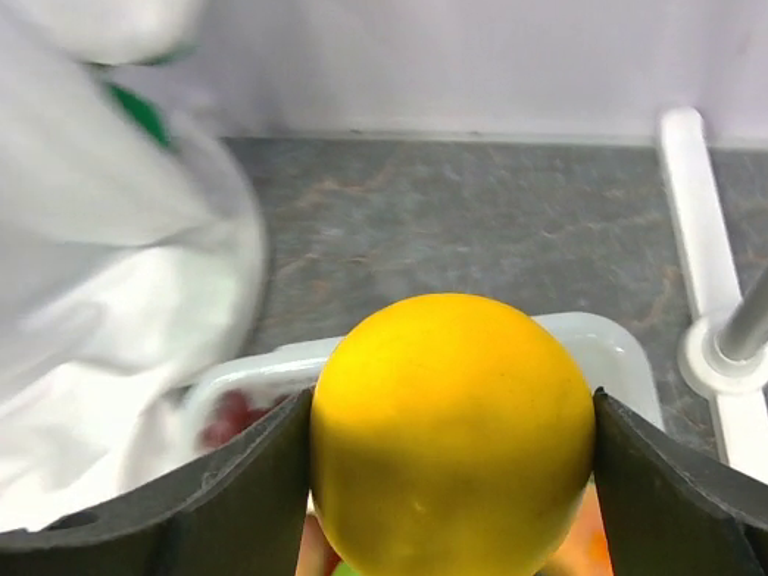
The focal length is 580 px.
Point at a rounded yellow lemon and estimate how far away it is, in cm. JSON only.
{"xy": [453, 418], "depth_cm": 11.8}
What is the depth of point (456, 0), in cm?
36.0
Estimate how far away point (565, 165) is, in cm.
45.7
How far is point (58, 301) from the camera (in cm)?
41.0
